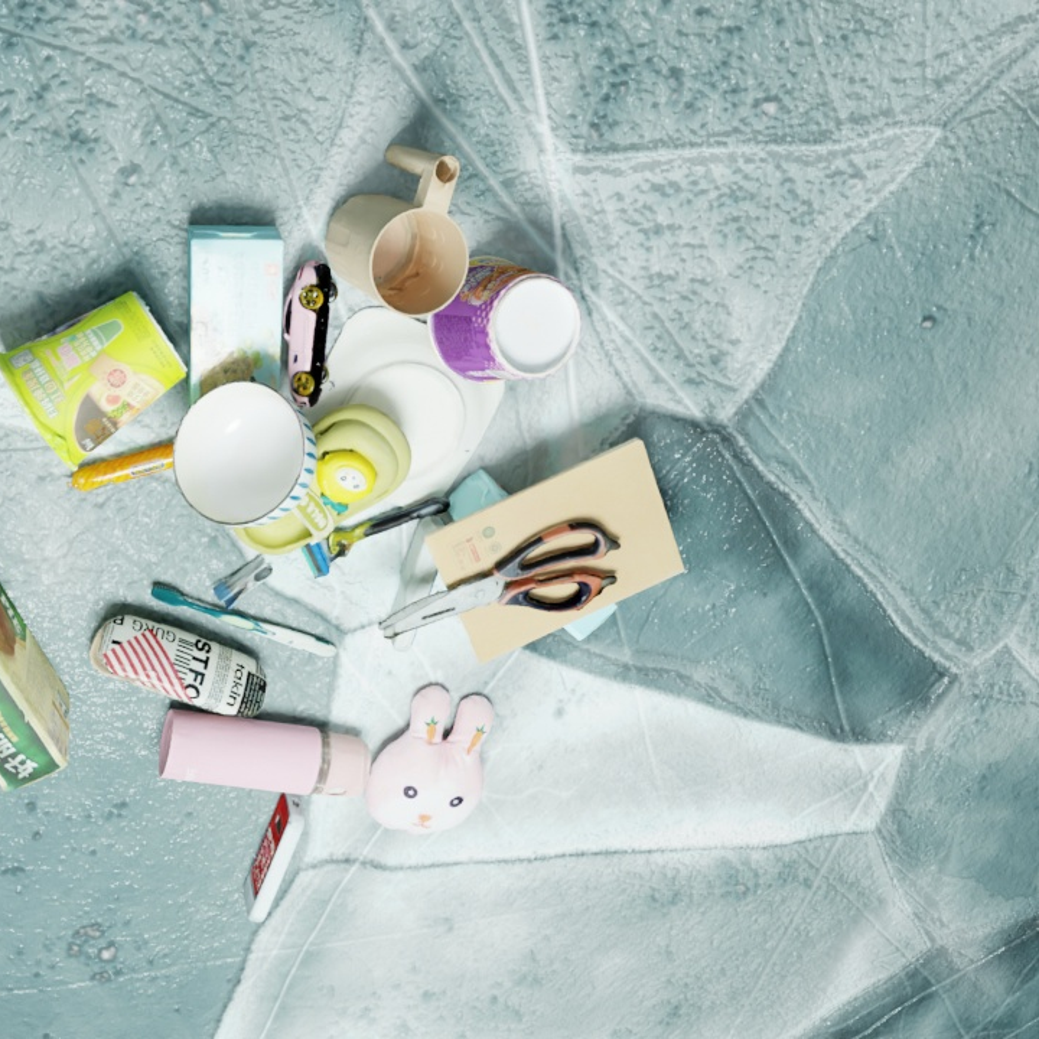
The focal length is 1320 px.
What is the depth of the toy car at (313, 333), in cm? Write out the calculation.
Edges: (318, 260), (296, 404)
True size across the view ≈ 12.1 cm
Size in the image = √((318 - 296)² + (404 - 260)²) = 146 px
Distance = focal length × true size / size in the image = 1320 × 12.1 / 146 = 109.4 cm
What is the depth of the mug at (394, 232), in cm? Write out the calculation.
Edges: (401, 145), (401, 313)
True size across the view ≈ 13.3 cm
Size in the image = 313 - 145 = 168 px
Distance = focal length × true size / size in the image = 1320 × 13.3 / 168 = 104.5 cm
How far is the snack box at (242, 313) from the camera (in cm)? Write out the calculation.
Edges: (193, 224), (192, 401)
True size across the view ≈ 14.5 cm
Size in the image = √((193 - 192)² + (401 - 224)²) = 177 px
Distance = focal length × true size / size in the image = 1320 × 14.5 / 177 = 108.1 cm
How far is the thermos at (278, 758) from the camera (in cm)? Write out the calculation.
Edges: (161, 743), (369, 768)
True size across the view ≈ 20.2 cm
Size in the image = √((369 - 161)² + (768 - 743)²) = 209 px
Distance = focal length × true size / size in the image = 1320 × 20.2 / 209 = 127.6 cm
